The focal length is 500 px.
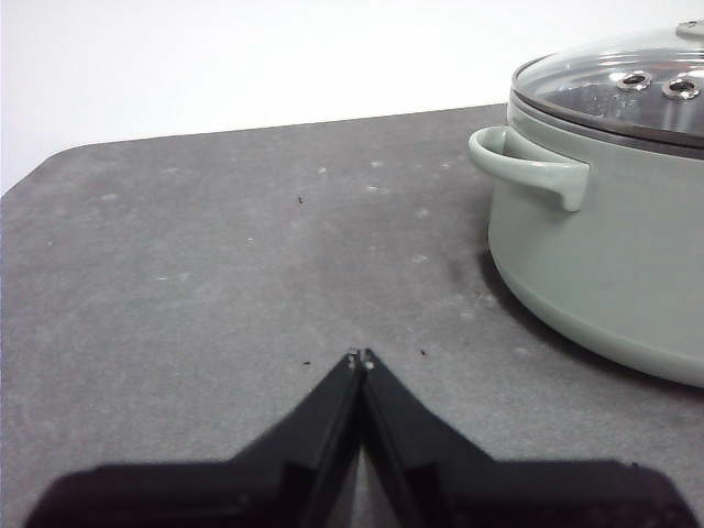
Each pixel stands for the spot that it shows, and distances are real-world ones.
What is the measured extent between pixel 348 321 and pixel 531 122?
17.1 cm

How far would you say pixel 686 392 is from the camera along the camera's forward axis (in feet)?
0.89

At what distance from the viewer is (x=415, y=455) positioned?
0.08 meters

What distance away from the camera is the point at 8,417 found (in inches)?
11.37

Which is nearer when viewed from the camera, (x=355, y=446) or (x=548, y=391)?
(x=355, y=446)

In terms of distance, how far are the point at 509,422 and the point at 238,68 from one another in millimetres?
624

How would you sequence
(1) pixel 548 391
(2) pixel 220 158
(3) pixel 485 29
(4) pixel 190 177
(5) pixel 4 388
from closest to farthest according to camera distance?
(1) pixel 548 391 → (5) pixel 4 388 → (4) pixel 190 177 → (2) pixel 220 158 → (3) pixel 485 29

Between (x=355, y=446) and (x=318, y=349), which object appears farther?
(x=318, y=349)

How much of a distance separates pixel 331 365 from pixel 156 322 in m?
0.14

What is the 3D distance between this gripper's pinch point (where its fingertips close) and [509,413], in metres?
0.17

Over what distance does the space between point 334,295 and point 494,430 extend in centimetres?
15.6

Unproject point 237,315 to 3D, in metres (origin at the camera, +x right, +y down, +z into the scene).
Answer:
(-0.088, 0.036, 0.358)

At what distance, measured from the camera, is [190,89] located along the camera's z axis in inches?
27.95

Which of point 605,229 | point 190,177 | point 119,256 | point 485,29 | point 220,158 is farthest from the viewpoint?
point 485,29

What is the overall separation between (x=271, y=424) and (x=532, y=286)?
0.17m

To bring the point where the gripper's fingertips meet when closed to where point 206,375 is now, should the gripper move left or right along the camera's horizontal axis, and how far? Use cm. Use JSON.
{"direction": "left", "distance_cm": 9.4}

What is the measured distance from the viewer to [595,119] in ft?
0.76

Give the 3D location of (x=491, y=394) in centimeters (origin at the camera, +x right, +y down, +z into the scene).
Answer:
(7.3, 7.2, 28.0)

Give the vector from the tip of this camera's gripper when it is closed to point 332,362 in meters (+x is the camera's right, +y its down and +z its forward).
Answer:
(-0.017, 0.034, 0.178)

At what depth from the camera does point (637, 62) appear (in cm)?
35.6

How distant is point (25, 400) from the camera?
299 mm

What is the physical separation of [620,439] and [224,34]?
26.26 inches

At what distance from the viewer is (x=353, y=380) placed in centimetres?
11.0

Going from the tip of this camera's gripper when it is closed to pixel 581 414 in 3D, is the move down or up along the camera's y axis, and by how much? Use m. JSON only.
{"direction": "down", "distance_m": 0.052}

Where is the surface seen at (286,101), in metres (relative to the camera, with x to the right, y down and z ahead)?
(-0.109, -0.241, 0.740)

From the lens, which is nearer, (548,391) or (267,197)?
(548,391)

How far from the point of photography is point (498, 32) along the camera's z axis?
2.410ft
